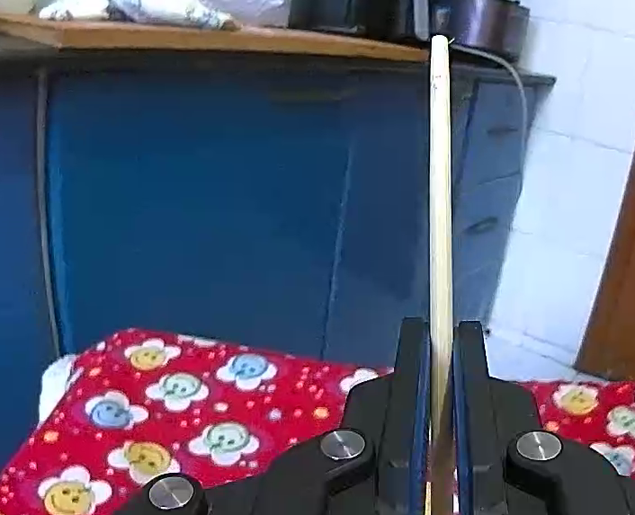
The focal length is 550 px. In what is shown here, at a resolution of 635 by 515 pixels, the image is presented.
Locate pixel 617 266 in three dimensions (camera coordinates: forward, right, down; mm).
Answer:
(1286, 766, 37)

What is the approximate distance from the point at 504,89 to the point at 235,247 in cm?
75.0

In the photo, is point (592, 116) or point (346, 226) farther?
point (592, 116)

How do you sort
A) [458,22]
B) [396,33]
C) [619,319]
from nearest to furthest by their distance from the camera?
[396,33] → [458,22] → [619,319]

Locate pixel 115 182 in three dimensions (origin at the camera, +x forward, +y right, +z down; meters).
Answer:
(0.544, -0.211, -0.070)

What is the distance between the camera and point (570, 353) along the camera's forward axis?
1.463 m

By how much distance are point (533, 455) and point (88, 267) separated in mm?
550

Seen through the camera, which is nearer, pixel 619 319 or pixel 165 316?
pixel 165 316

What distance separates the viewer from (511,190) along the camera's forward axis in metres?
1.377

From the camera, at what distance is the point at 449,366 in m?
0.109

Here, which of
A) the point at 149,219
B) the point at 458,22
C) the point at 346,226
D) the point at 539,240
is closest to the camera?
the point at 149,219

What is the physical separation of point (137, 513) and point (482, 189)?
4.107 feet

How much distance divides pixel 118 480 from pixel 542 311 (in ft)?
4.664

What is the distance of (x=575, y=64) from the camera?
124.7 centimetres

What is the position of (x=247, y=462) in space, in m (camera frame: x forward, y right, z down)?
(0.312, -0.045, 0.120)

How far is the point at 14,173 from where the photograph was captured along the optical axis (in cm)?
45.6

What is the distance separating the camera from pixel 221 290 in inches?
28.35

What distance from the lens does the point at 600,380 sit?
138.7 centimetres

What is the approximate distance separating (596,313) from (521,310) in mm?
236

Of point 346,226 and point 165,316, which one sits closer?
point 165,316

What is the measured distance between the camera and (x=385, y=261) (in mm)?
1014

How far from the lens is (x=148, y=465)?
0.295m

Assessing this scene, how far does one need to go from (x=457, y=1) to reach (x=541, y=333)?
0.955 m
